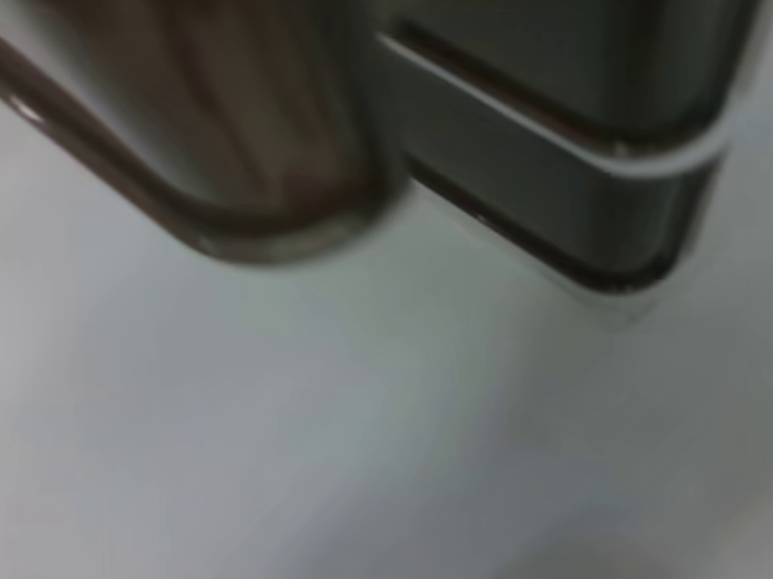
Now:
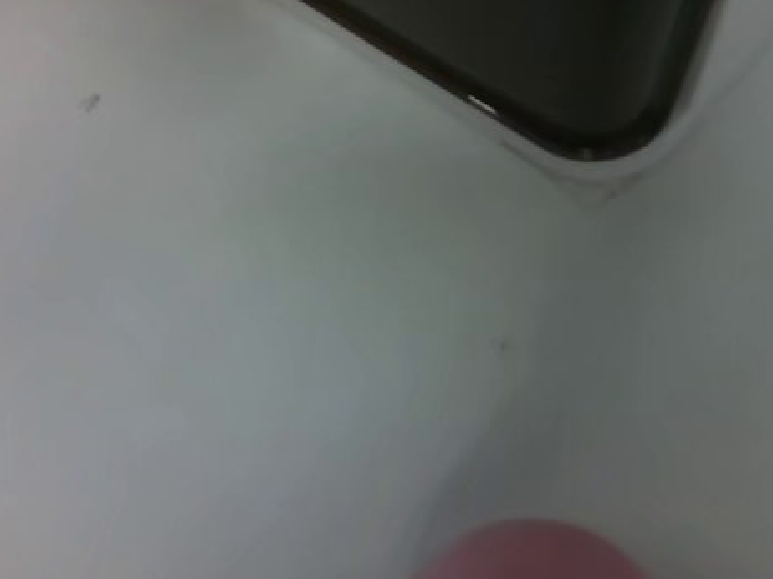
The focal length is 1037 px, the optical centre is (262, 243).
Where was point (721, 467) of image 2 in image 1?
[718, 541]
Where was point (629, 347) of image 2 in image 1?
[646, 442]
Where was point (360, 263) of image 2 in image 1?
[428, 367]
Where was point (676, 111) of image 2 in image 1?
[680, 260]
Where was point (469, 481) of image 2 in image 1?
[516, 547]
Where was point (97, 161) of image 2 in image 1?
[214, 277]
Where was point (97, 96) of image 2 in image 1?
hidden
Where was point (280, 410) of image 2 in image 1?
[363, 486]
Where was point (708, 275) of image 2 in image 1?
[709, 385]
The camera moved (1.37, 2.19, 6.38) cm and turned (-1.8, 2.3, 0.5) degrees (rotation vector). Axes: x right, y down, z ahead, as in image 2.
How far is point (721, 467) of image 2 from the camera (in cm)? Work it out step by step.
In image 1: (718, 541)
Lens distortion: small
Without the rotation = (718, 541) rotated by (1.8, -2.3, -0.5) degrees = (668, 498)
Parallax in x = 668 − 721 = -53 px
Pixels from centre = 668 − 262 = 406 px
Depth = (focal length × move right − pixels from centre × move ahead) ÷ parallax = (1037 × 1.37 − 406 × 6.38) ÷ (-53) = (1420.69 − 2590.28) ÷ (-53) = -1169.59 ÷ (-53) = 22.1 cm
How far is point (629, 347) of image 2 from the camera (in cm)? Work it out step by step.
In image 1: (646, 442)
Lens distortion: small
Without the rotation = (646, 442) rotated by (1.8, -2.3, -0.5) degrees = (599, 403)
Parallax in y = 403 − 347 = 56 px
Pixels from centre = 403 − 243 = 160 px
Depth = (focal length × move down − pixels from centre × move ahead) ÷ parallax = (1037 × 2.19 − 160 × 6.38) ÷ 56 = (2271.03 − 1020.8) ÷ 56 = 1250.23 ÷ 56 = 22.3 cm
